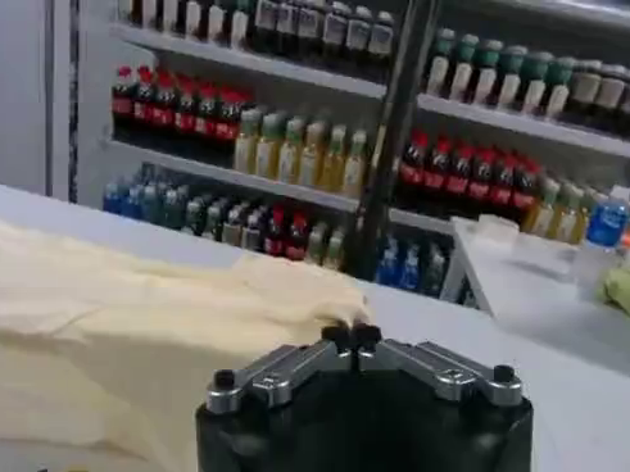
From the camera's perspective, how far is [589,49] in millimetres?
1388

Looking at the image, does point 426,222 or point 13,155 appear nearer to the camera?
point 426,222

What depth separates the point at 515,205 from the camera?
4.278ft

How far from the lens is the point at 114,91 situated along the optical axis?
141.8 centimetres

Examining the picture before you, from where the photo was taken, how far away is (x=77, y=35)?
128.2cm

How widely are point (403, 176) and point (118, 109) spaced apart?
946 mm

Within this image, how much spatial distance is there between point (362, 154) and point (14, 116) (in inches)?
72.34

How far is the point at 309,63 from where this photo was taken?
134.5 centimetres

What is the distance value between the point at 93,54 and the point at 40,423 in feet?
5.12

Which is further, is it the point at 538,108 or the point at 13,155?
the point at 13,155

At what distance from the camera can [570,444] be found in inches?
14.85

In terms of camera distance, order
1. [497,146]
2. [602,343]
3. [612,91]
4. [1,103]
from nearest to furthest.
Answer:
[602,343] < [612,91] < [497,146] < [1,103]

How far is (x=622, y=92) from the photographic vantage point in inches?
46.89

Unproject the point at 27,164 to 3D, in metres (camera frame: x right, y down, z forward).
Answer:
(-1.444, -0.357, 2.217)

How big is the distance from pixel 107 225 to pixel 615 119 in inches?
54.83

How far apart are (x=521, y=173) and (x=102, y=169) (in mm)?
1502

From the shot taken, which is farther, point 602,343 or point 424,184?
point 424,184

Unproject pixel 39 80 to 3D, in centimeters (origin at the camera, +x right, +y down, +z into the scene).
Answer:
(-130.4, -73.7, 208.9)

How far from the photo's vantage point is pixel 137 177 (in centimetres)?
164.4

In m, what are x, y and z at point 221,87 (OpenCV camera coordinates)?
(-0.300, -0.476, 1.395)

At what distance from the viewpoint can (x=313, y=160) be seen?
1360mm

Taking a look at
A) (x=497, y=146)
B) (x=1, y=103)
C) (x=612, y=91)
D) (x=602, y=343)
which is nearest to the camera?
(x=602, y=343)

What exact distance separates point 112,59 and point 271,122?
66.8 centimetres
